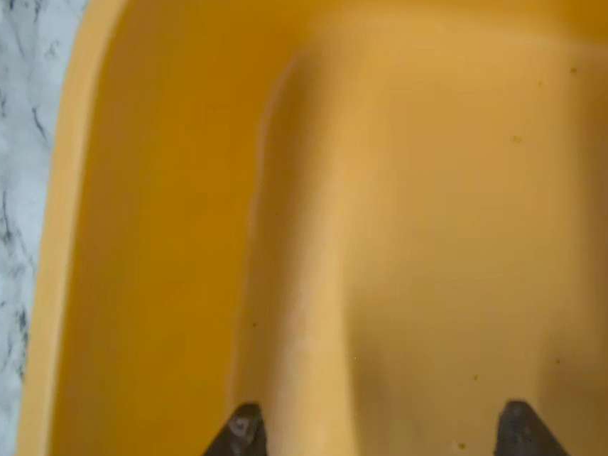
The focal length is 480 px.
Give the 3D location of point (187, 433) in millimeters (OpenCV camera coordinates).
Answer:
(-27, 45, 129)

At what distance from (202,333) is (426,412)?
6.5 centimetres

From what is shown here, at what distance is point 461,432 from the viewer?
5.39 inches

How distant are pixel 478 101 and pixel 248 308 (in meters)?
0.085

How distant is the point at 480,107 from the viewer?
12.8 cm

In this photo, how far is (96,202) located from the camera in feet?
0.289

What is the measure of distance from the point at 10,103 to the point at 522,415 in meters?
0.156

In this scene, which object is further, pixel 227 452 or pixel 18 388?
pixel 18 388

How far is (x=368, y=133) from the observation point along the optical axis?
0.133 meters

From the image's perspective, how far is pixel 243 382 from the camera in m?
0.144

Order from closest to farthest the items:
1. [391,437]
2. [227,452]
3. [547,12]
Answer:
1. [227,452]
2. [547,12]
3. [391,437]

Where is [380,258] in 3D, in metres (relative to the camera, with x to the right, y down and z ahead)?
(0.022, 0.007, 0.135)

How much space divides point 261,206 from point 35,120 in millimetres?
72

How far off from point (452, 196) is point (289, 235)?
4.7cm

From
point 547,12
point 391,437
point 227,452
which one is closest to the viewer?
point 227,452

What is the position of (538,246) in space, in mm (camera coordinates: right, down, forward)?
(67, 5, 129)

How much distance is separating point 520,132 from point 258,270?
83 mm

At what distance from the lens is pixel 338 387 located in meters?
0.141

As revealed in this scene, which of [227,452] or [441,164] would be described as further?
[441,164]

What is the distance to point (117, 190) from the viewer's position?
93 millimetres

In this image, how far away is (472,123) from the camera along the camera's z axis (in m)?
0.129

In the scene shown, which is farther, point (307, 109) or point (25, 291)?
point (25, 291)

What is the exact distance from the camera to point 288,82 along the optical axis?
5.28 inches
